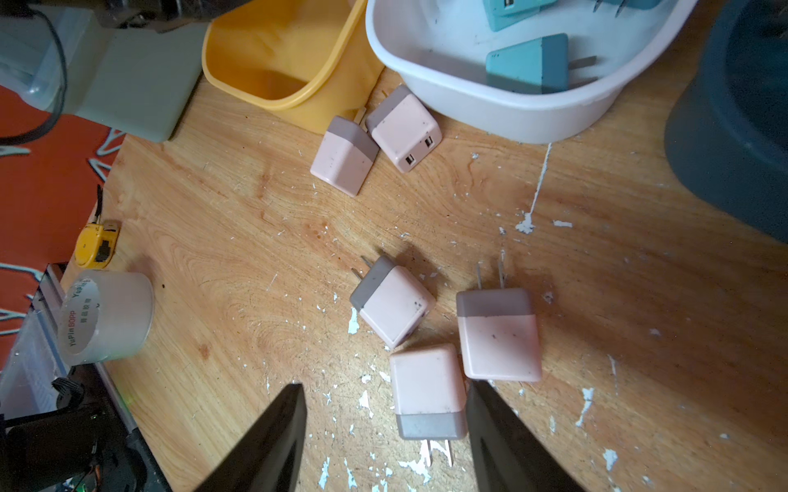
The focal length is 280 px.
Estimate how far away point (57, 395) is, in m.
0.356
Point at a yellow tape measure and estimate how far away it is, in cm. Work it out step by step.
Position in the image: (97, 240)
Opposite edges: (87, 225), (117, 236)
Size in the image = sqrt((117 - 87)**2 + (236 - 225)**2) = 32 px
Real size ~ 4.4 cm
Distance = focal length * real size / size in the image = 280 * 4.4 / 32 = 38.5 cm
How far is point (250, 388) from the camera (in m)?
0.249
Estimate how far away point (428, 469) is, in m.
0.179
